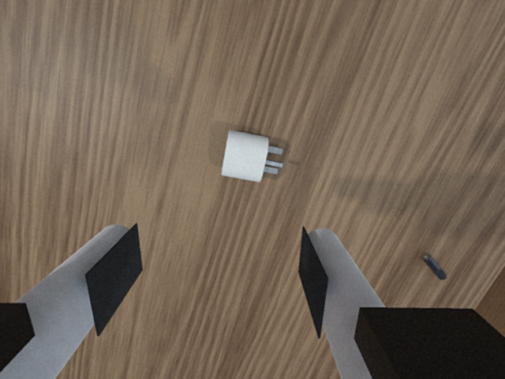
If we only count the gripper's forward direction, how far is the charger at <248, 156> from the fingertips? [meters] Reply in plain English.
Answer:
The axial distance from the jaws to the charger at <248, 156> is 0.16 m.
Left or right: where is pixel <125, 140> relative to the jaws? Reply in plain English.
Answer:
With the gripper as reference, pixel <125, 140> sits to the left.
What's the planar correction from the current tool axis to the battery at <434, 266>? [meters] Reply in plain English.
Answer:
To point right at the battery at <434, 266>, I need to shift 0.25 m right and 0.14 m down.
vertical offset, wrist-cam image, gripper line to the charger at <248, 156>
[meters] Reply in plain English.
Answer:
In the gripper's frame, the charger at <248, 156> sits relative to its pointing line, up or down, at 0.01 m up.
